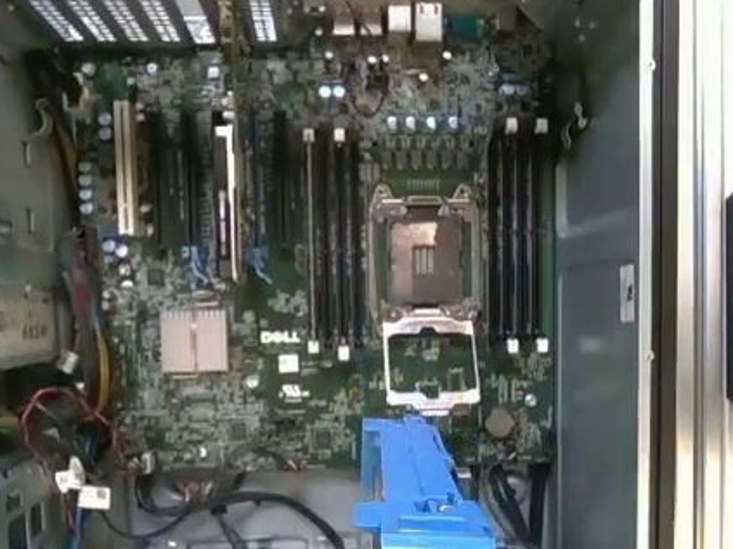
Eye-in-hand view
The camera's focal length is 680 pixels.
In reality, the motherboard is 30 centimeters wide.
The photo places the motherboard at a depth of 46 centimeters.
